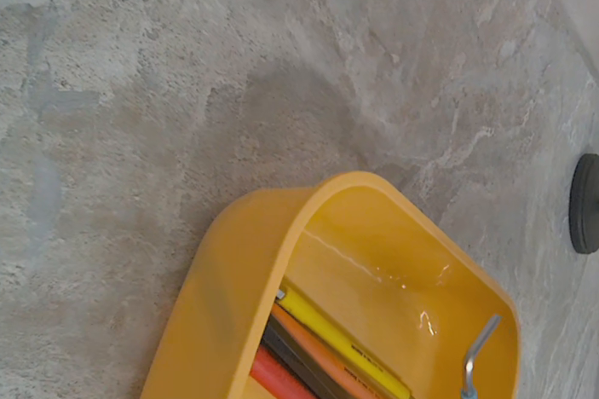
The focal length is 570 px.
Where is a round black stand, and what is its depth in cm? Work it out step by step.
Pixel: (590, 185)
Endpoints: (587, 253), (591, 154)
Apparent size = sqrt((591 - 587)^2 + (253 - 154)^2) = 99 px
Physical size ≈ 10.8 cm
Distance from the camera = focal length * physical size / apparent size = 570 * 10.8 / 99 = 62.2 cm
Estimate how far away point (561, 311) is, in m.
0.647
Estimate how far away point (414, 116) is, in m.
0.374
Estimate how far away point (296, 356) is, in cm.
27.2
